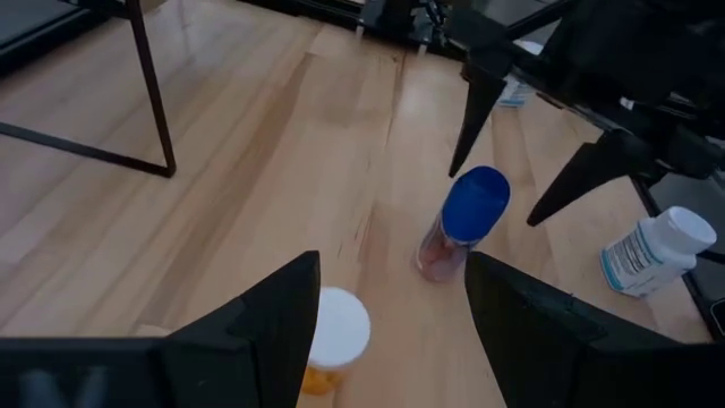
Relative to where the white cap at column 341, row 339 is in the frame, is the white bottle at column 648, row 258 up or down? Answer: Up.
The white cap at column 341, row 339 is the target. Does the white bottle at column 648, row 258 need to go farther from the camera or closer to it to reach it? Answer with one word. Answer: Closer.
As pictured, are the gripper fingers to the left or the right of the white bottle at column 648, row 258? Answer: Left.
